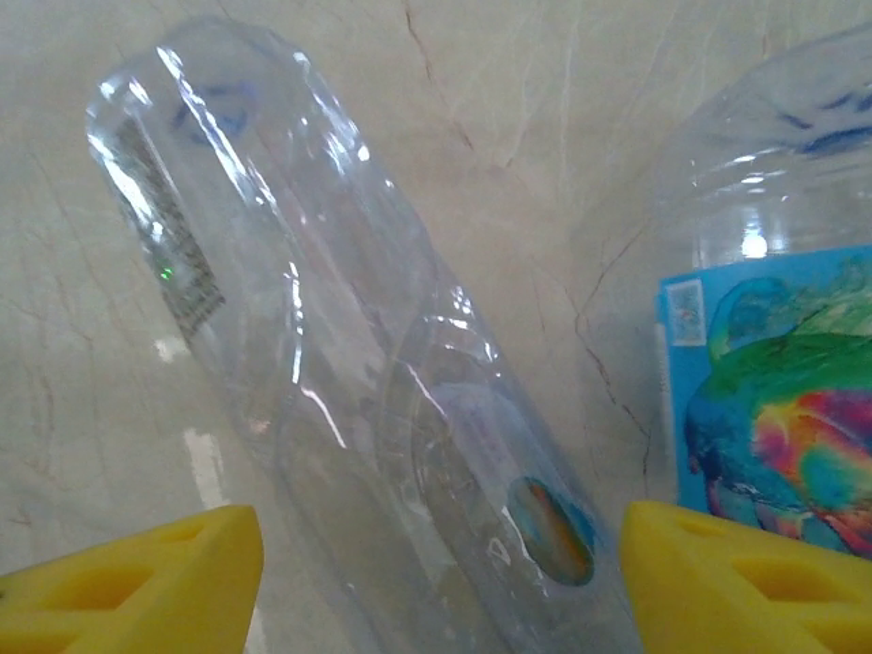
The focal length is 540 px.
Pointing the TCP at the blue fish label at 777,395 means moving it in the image up.
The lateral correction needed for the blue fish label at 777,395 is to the right.
